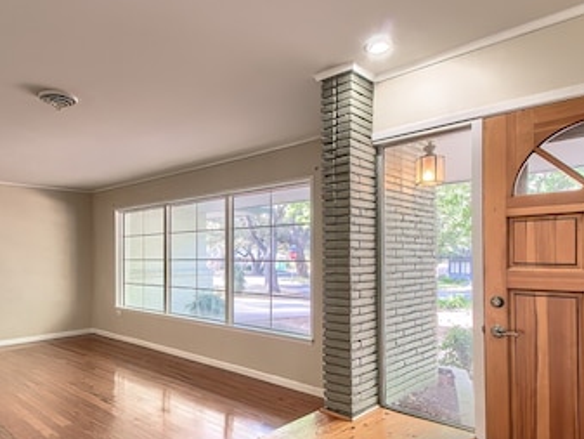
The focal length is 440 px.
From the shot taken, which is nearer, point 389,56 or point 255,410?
point 389,56

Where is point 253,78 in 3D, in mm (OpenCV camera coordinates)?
(-274, -906, 2976)

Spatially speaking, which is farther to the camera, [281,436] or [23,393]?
[23,393]

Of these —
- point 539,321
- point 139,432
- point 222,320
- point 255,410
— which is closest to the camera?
point 539,321

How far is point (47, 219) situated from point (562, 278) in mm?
6922

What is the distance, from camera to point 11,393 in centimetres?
401

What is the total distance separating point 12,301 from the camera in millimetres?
6234

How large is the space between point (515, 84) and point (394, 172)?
88cm

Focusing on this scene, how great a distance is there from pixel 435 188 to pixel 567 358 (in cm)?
146

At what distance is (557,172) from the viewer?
2367 mm

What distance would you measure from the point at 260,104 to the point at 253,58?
813mm

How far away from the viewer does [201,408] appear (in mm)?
3749

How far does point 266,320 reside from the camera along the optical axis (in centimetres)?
487

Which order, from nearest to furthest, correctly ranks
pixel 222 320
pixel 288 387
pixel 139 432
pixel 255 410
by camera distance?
1. pixel 139 432
2. pixel 255 410
3. pixel 288 387
4. pixel 222 320

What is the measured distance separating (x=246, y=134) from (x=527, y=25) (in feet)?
8.06

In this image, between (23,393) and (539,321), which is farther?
(23,393)

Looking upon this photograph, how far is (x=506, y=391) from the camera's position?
93.7 inches

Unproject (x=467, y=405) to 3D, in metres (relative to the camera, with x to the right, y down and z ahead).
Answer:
(1.15, 1.25, 3.01)

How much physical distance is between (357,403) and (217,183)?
341 cm

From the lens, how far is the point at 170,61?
2.64m

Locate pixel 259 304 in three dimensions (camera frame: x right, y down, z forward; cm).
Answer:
(-40, 98, 495)

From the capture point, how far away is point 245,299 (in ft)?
16.7

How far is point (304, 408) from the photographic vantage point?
3.82m
